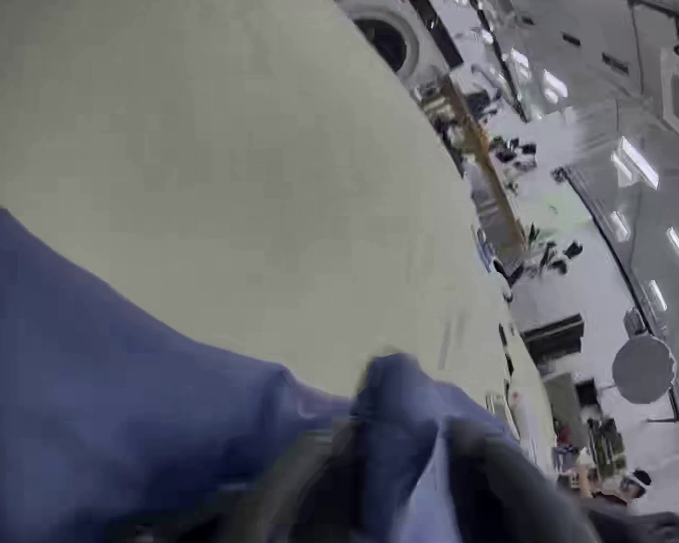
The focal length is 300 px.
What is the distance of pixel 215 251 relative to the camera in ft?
0.499

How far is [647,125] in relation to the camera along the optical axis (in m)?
4.051

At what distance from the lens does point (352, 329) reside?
21.9 centimetres

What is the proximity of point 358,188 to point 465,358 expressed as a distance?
268 millimetres

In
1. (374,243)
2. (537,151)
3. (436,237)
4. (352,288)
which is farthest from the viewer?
(537,151)

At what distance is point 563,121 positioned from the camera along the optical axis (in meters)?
5.070

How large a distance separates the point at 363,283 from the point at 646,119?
8869mm

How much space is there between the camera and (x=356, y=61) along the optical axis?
0.577m

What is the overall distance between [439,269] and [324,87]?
30.8cm

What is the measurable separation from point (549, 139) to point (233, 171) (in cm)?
764.5

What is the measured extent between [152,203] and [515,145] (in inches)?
201.74

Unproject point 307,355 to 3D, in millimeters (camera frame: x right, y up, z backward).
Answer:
(-20, -49, -175)

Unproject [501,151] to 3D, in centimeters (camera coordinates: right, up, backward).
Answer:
(238.3, 188.4, -394.5)

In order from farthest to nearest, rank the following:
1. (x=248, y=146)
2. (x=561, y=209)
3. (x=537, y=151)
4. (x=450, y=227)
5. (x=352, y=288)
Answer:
(x=537, y=151)
(x=561, y=209)
(x=450, y=227)
(x=352, y=288)
(x=248, y=146)

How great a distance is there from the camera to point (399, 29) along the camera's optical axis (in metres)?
1.102

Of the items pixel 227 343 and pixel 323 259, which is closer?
pixel 227 343

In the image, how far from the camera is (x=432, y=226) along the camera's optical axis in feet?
1.633

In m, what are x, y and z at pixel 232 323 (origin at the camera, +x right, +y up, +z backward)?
(-0.053, -0.025, -0.145)

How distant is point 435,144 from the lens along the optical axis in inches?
40.95

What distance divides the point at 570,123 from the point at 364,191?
757.7 cm

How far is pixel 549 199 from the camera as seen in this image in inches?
183.50

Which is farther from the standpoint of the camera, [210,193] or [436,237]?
[436,237]

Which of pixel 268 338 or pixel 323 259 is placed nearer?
pixel 268 338
